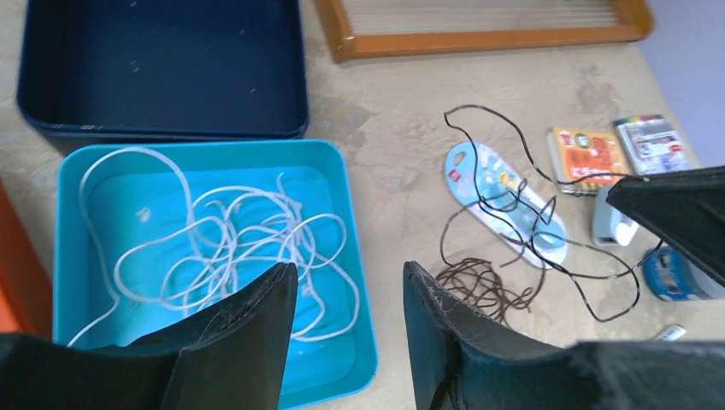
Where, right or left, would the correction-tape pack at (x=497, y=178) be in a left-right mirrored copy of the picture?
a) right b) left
b
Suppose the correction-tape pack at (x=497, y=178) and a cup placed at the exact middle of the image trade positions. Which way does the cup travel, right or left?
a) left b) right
b
